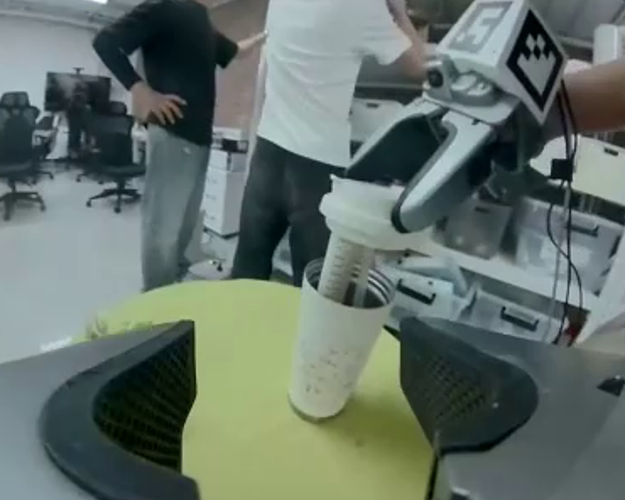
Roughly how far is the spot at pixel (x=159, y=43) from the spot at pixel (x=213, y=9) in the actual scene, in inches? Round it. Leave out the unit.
110

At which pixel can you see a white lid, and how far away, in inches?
(x=364, y=211), 7in

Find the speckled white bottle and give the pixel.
(x=330, y=360)

